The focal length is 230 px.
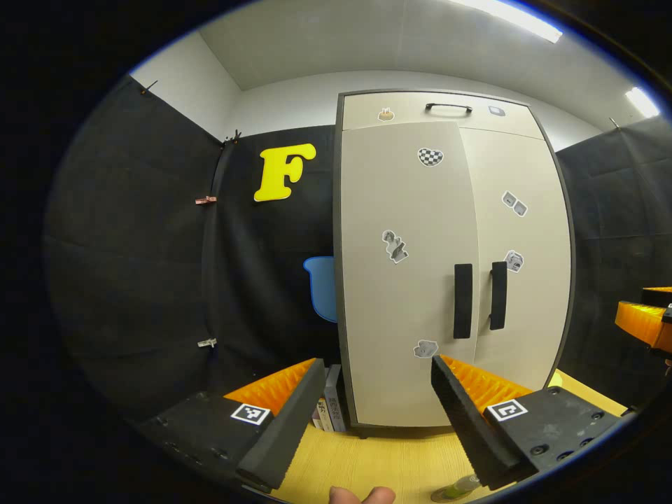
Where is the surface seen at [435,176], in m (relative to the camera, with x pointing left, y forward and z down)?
(-0.059, 0.119, -0.053)

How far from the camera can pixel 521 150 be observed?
0.105 metres

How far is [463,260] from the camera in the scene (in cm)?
11.3

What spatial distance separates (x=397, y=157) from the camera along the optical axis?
0.126m

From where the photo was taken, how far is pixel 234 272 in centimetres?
36.1

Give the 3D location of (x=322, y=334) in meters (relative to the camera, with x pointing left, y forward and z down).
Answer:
(0.025, 0.323, 0.144)

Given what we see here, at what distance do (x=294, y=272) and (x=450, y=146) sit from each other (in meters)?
0.277

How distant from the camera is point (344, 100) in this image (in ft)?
0.457

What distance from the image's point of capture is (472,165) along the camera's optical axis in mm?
115

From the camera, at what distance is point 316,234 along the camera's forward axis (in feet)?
1.076

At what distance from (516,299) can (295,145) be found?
399mm

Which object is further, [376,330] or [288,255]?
[288,255]

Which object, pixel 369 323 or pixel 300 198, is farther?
pixel 300 198

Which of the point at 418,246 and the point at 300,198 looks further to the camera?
the point at 300,198

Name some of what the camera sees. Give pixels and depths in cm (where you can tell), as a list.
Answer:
- light wooden table (382, 462)
- clear bottle (457, 488)
- beige cabinet (431, 112): 12.3 cm

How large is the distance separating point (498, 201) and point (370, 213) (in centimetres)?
8.4

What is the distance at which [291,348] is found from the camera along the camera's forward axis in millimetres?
334

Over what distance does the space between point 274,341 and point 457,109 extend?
0.417 m
